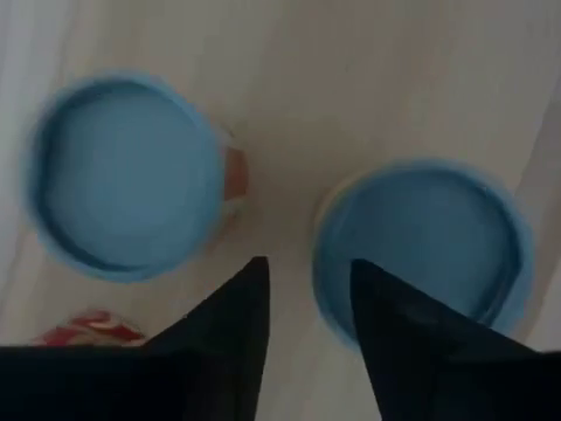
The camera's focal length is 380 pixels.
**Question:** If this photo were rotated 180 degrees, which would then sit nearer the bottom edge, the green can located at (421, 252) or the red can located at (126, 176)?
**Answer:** The red can.

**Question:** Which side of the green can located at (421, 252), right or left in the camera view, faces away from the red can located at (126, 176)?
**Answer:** Right.

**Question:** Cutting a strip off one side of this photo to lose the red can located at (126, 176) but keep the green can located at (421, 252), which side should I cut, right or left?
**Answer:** Left.

